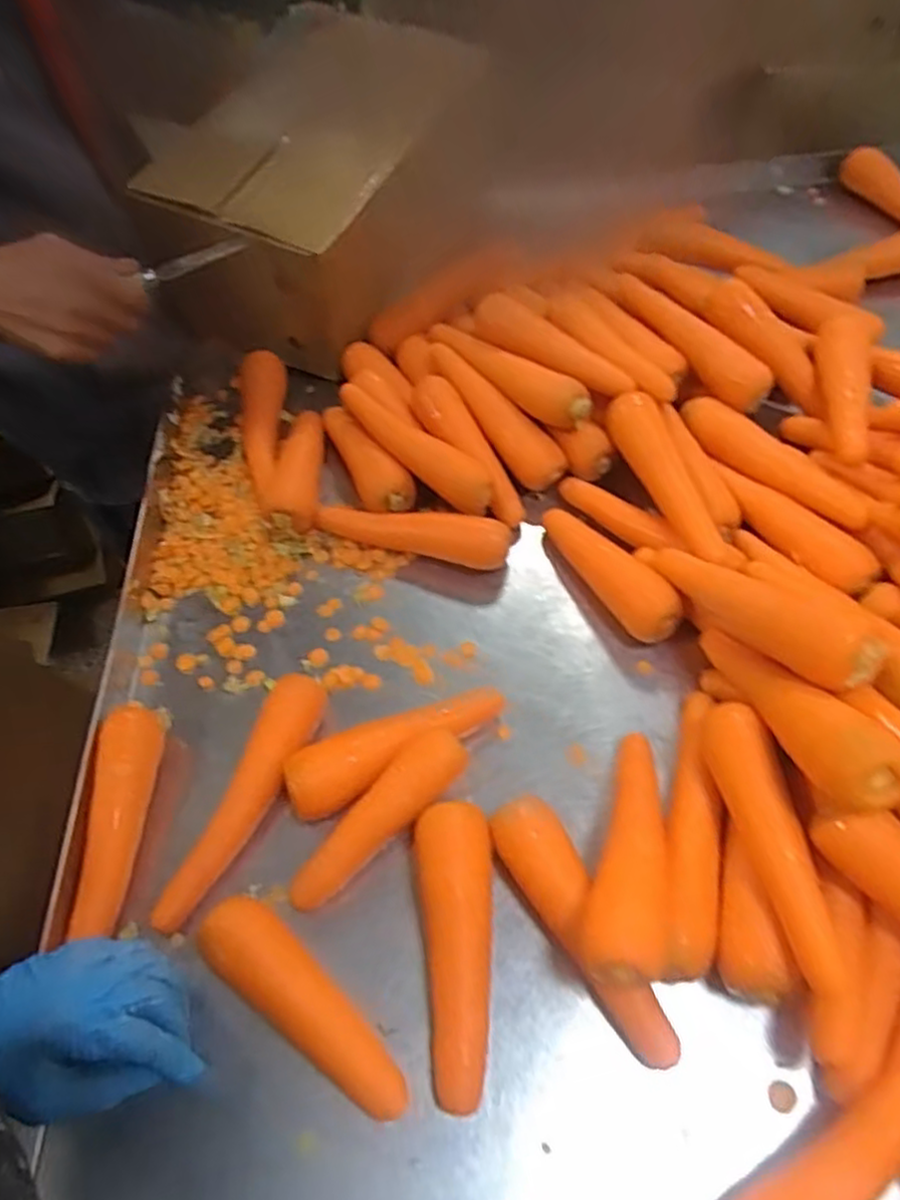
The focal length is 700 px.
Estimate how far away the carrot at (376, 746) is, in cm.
53.1
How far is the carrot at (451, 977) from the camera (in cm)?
45.4
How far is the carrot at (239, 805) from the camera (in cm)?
51.9
